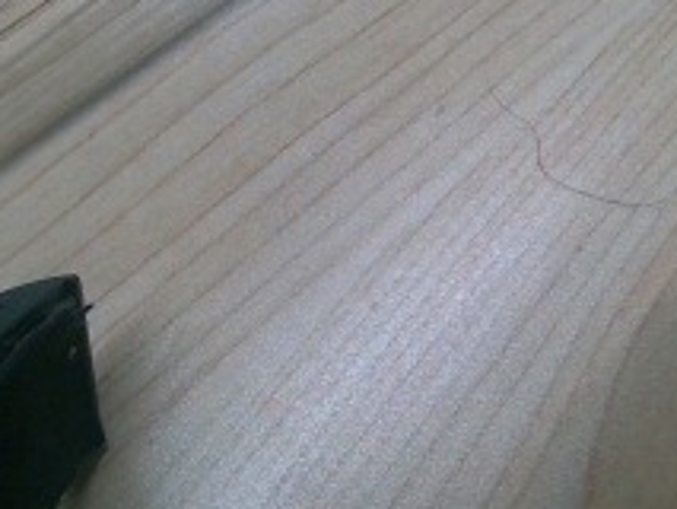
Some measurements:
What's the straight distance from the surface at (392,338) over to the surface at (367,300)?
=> 0.3 inches
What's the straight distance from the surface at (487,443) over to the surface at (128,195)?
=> 2.8 inches
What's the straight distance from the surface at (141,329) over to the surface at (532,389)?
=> 2.4 inches
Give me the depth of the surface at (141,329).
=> 4.3 inches
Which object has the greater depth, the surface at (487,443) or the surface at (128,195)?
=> the surface at (128,195)
